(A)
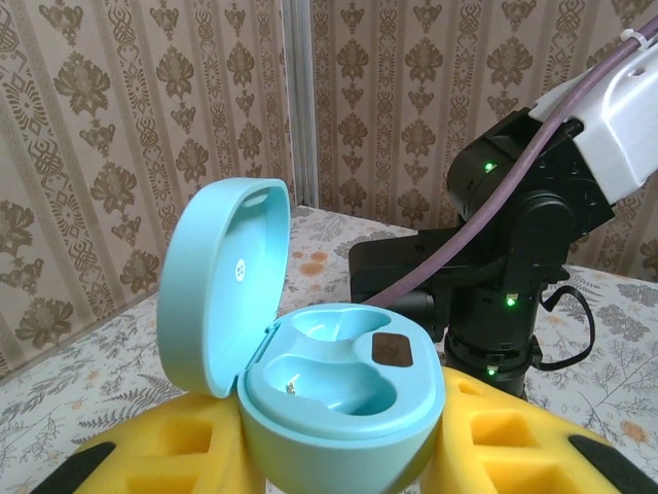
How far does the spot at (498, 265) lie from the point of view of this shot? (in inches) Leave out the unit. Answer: 9
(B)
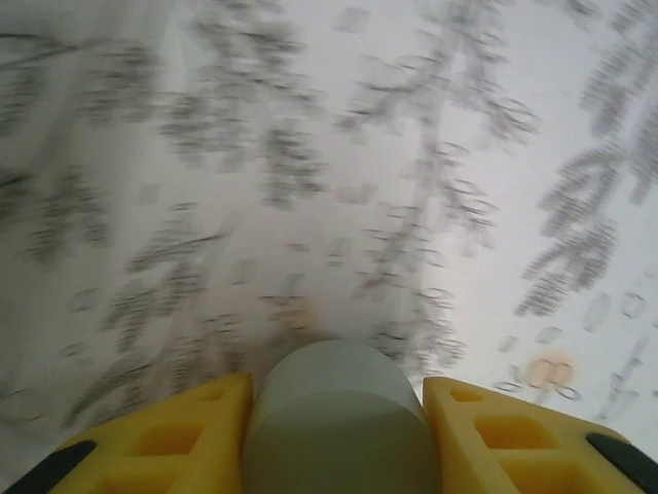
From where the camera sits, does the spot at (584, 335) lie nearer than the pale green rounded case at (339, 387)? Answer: no
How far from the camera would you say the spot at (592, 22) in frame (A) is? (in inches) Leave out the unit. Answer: 22
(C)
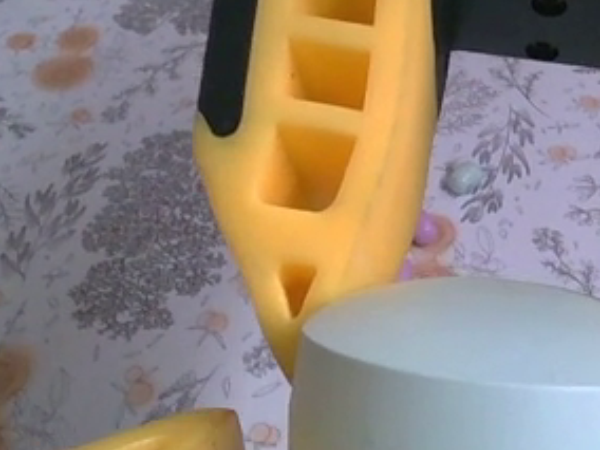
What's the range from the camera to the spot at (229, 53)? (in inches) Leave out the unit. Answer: 4
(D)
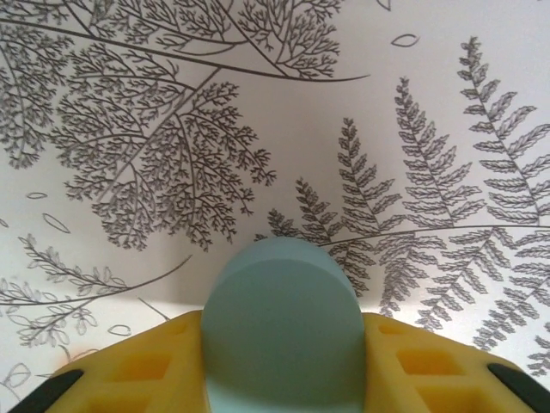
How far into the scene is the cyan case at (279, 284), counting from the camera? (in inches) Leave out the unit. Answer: 3
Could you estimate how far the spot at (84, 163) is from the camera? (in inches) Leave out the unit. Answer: 4
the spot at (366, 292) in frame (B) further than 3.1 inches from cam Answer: yes
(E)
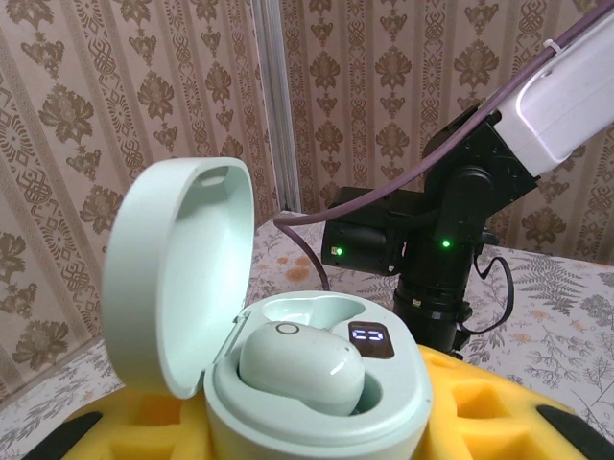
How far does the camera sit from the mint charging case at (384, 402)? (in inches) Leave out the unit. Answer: 2
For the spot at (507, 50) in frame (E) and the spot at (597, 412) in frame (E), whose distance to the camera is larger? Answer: spot at (507, 50) in frame (E)
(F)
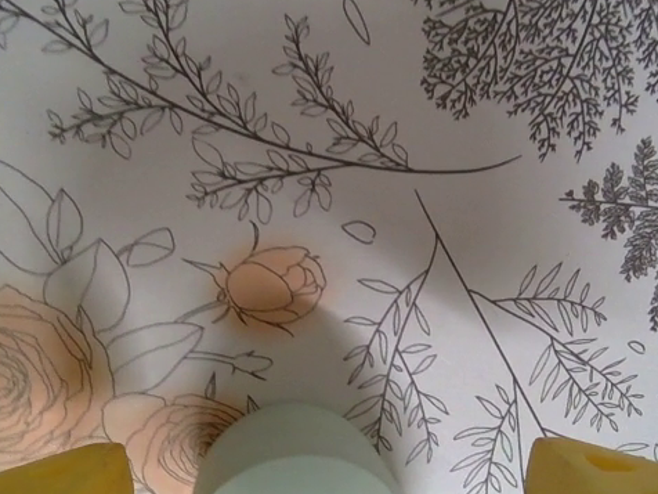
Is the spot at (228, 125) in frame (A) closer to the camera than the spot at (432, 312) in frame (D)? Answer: no
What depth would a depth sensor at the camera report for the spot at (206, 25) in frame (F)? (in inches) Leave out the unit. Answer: 4
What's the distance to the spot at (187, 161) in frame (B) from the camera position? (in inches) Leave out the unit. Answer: 3
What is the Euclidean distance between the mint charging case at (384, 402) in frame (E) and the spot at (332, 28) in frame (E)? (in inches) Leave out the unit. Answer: 30
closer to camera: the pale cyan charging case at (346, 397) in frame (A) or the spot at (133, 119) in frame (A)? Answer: pale cyan charging case at (346, 397) in frame (A)
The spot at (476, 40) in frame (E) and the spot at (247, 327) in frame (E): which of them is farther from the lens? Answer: spot at (476, 40) in frame (E)
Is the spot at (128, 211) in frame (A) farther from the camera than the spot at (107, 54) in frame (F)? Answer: yes
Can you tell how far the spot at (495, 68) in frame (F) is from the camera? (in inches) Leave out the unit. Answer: 4
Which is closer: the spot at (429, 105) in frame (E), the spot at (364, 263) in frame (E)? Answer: spot at (364, 263) in frame (E)
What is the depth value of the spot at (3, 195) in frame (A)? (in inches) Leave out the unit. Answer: 18
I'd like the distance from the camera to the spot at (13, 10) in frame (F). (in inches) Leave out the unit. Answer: 4
